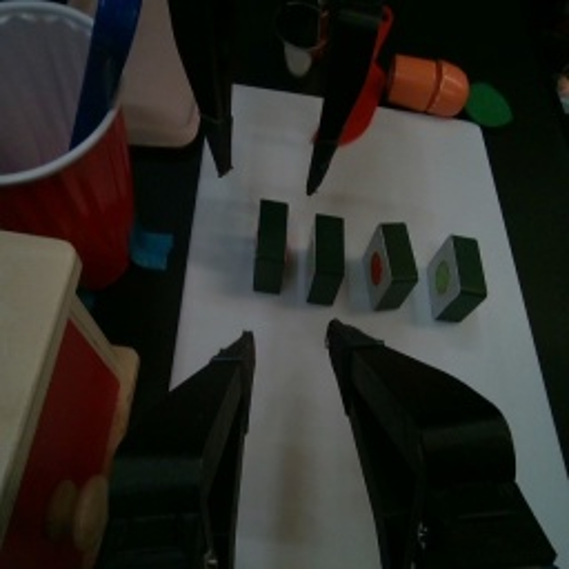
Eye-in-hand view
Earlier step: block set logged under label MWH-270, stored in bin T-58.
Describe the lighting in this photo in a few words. Dim, with dark shadowy areas
Which one is deeper in the image, the point located at (410, 190) or the surface at (336, 494)? I'd go with the point located at (410, 190).
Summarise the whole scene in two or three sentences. Four small dark green and white blocks stand in a row on a white rectangular sheet, with black gripper fingers reaching in from the top and bottom. A red cup with a white interior holding something blue is at the upper left, above a red and cream item with a round wooden knob. An orange object and a green piece lie near the far edge of the sheet.
what is distance between the surface at (303, 550) and the point located at (410, 190)
(Unit: m) That's roughly 0.229 m.
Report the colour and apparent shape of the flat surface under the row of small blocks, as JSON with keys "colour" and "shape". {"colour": "white", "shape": "rectangular"}
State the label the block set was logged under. MWH-270
